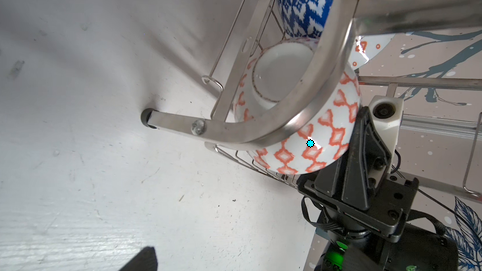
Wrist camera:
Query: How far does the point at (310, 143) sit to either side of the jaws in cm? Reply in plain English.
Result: 4.5 cm to the right to line up with the point at (310, 143).
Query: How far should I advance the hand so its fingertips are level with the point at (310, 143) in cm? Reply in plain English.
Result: It's 6.1 cm.
